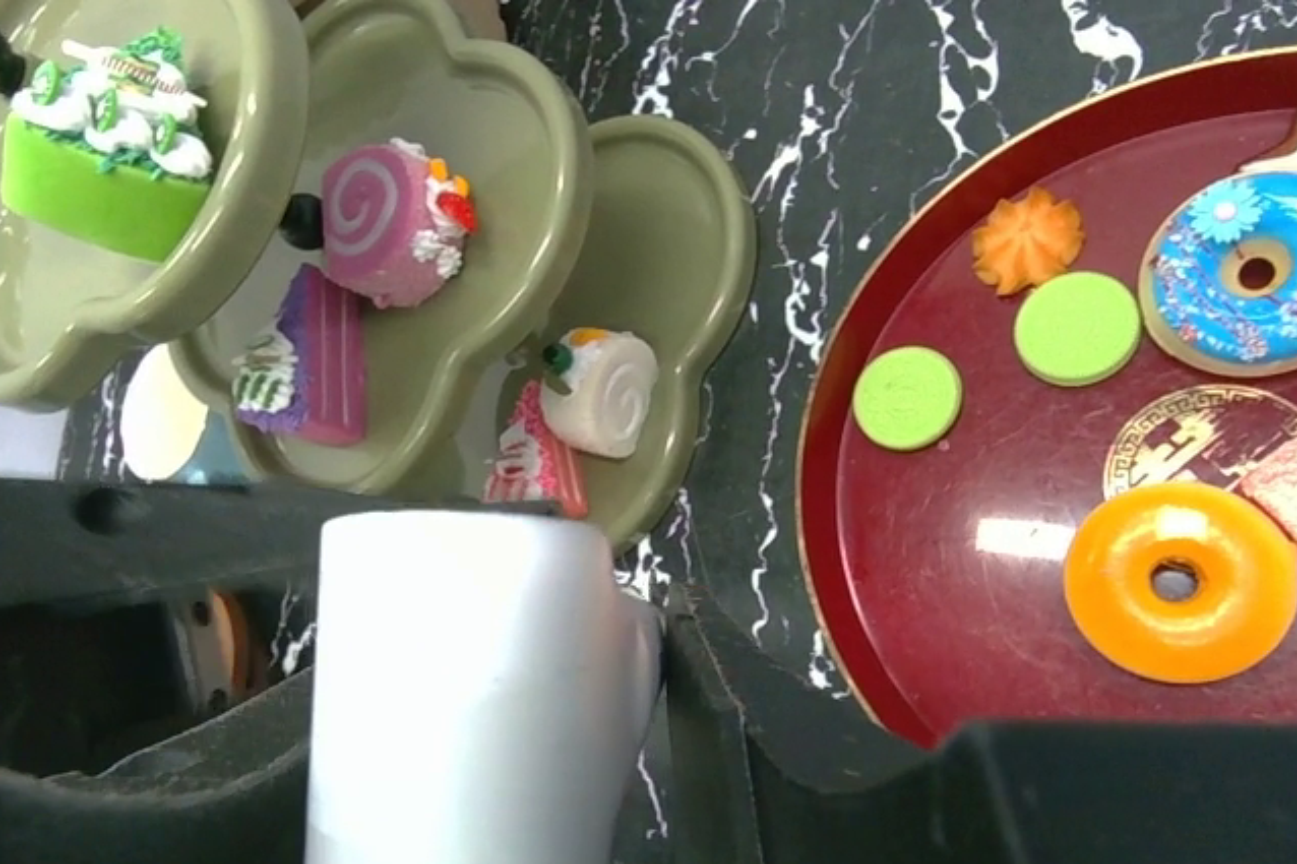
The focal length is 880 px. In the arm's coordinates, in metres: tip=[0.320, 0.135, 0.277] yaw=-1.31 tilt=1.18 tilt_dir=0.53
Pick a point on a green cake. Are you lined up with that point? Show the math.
Green cake: pixel (110, 163)
Where the gripper would land if it went straight down: (926, 654)
Gap right in the image ≈ -0.128 m
Gap up in the image ≈ 0.119 m
Image right, in the arm's axes = (cos(yaw), sin(yaw)) = (cos(-1.31), sin(-1.31)) = (0.258, -0.966)
Image up, in the arm's axes = (-sin(yaw), cos(yaw)) = (0.966, 0.258)
Move = gap right × image right + gap up × image up = -0.128 × (0.258, -0.966) + 0.119 × (0.966, 0.258) = (0.082, 0.154) m
New position = tip + move = (0.320, 0.135) + (0.082, 0.154) = (0.402, 0.289) m
Length of the move = √(0.082² + 0.154²) = 0.174 m
Lined up (within 0.02 m)? 0.174 ≥ 0.02, so no
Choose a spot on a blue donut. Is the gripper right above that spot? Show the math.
Blue donut: pixel (1247, 326)
Where the gripper would land if it went straight down: (926, 654)
Gap right in the image ≈ 0.121 m
Gap up in the image ≈ 0.102 m
Image right, in the arm's axes = (cos(yaw), sin(yaw)) = (cos(-1.31), sin(-1.31)) = (0.258, -0.966)
Image up, in the arm's axes = (-sin(yaw), cos(yaw)) = (0.966, 0.258)
Move = gap right × image right + gap up × image up = 0.121 × (0.258, -0.966) + 0.102 × (0.966, 0.258) = (0.130, -0.091) m
New position = tip + move = (0.320, 0.135) + (0.130, -0.091) = (0.450, 0.044) m
Length of the move = √(0.130² + (-0.091)²) = 0.159 m
Lined up (within 0.02 m)? 0.159 ≥ 0.02, so no
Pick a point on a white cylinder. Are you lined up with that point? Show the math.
White cylinder: pixel (486, 645)
Where the gripper would land if it went straight down: (926, 654)
Gap right in the image ≈ 0.035 m (measured parallel to the ground, though from here the point appears left of the landing spot)
Gap up in the image ≈ -0.011 m
Image right, in the arm's axes = (cos(yaw), sin(yaw)) = (cos(-1.31), sin(-1.31)) = (0.258, -0.966)
Image up, in the arm's axes = (-sin(yaw), cos(yaw)) = (0.966, 0.258)
Move = gap right × image right + gap up × image up = 0.035 × (0.258, -0.966) + (-0.011) × (0.966, 0.258) = (-0.002, -0.037) m
New position = tip + move = (0.320, 0.135) + (-0.002, -0.037) = (0.318, 0.098) m
Length of the move = √((-0.002)² + (-0.037)²) = 0.037 m
Lined up (within 0.02 m)? 0.037 ≥ 0.02, so no
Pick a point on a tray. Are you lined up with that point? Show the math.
Tray: pixel (936, 527)
Where the gripper would land if it went straight down: (926, 654)
Gap right in the image ≈ 0.009 m
Gap up in the image ≈ 0.052 m
Image right, in the arm's axes = (cos(yaw), sin(yaw)) = (cos(-1.31), sin(-1.31)) = (0.258, -0.966)
Image up, in the arm's axes = (-sin(yaw), cos(yaw)) = (0.966, 0.258)
Move = gap right × image right + gap up × image up = 0.009 × (0.258, -0.966) + 0.052 × (0.966, 0.258) = (0.053, 0.005) m
New position = tip + move = (0.320, 0.135) + (0.053, 0.005) = (0.373, 0.140) m
Length of the move = √(0.053² + 0.005²) = 0.053 m
Lined up (within 0.02 m)? 0.053 ≥ 0.02, so no
